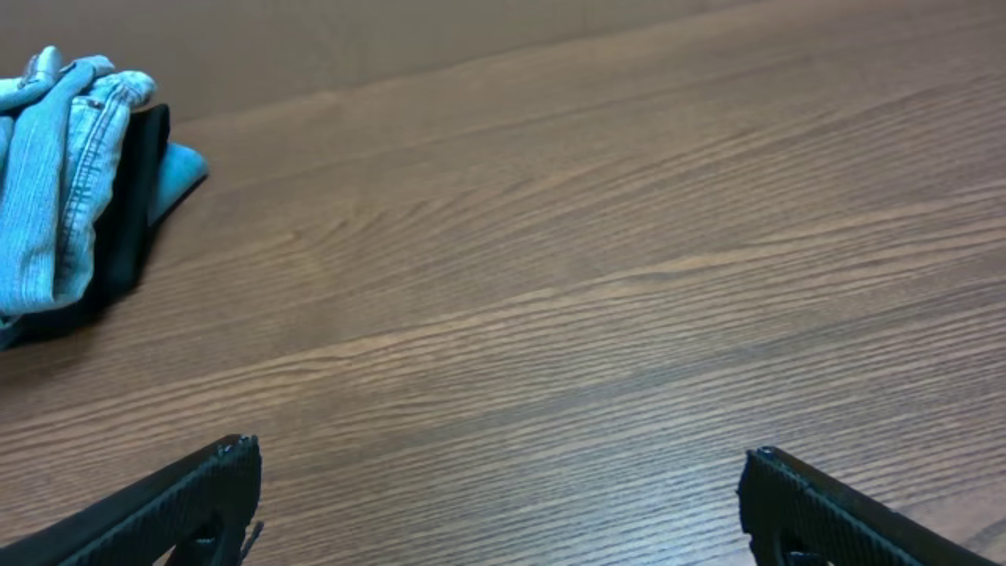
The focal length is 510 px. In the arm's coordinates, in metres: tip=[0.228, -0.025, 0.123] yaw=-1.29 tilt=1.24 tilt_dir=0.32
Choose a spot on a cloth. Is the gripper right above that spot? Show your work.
Cloth: pixel (65, 147)
Where the gripper would land: below the image
Error right in the image ≈ -0.285 m
Error up in the image ≈ 0.245 m
Image right, in the arm's axes = (cos(yaw), sin(yaw)) = (cos(-1.29), sin(-1.29)) = (0.277, -0.961)
Image up, in the arm's axes = (-sin(yaw), cos(yaw)) = (0.961, 0.277)
Move = error right * image right + error up * image up = -0.285 * (0.277, -0.961) + 0.245 * (0.961, 0.277) = (0.156, 0.342) m
New position = tip + move = (0.228, -0.025) + (0.156, 0.342) = (0.384, 0.317) m
Length of the move = sqrt(0.156^2 + 0.342^2) = 0.376 m
Lined up (within 0.02 m)? 0.376 >= 0.02, so no
